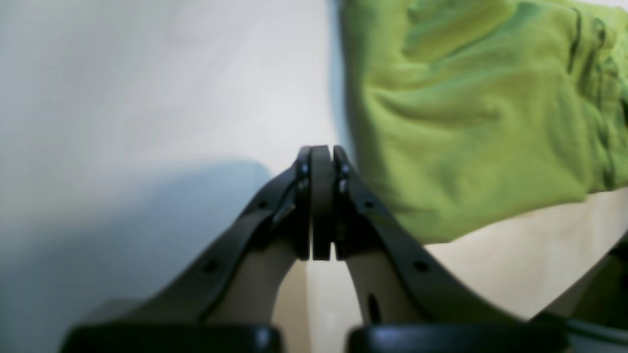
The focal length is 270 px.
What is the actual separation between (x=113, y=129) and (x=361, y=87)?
0.12m

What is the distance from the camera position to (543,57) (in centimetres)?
17.1

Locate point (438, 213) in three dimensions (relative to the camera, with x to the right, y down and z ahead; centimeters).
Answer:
(6.1, 1.7, 13.7)

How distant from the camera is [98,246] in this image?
0.372 feet

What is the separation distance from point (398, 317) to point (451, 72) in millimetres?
147

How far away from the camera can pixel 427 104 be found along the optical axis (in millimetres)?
148

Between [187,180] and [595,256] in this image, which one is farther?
[595,256]

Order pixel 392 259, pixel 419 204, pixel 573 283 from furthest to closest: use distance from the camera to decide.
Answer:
pixel 573 283, pixel 419 204, pixel 392 259

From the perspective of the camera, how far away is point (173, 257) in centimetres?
11.9

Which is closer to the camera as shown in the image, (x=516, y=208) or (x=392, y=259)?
(x=392, y=259)

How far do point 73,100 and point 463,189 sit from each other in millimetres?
192

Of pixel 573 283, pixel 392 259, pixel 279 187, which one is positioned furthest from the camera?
pixel 573 283

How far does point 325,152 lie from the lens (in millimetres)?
111

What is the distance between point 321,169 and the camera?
0.10 meters

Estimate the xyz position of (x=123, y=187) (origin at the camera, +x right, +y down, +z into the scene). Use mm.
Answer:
(-87, 4, 117)

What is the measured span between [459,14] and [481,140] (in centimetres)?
7.6

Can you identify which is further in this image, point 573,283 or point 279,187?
point 573,283

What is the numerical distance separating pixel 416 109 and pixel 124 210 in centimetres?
15.1

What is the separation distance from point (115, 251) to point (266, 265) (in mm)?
80

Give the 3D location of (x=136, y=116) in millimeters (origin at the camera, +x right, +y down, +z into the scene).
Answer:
(-84, -29, 121)

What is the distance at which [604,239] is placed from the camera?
0.675 ft

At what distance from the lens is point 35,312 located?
10.5 cm

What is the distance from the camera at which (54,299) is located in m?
0.11
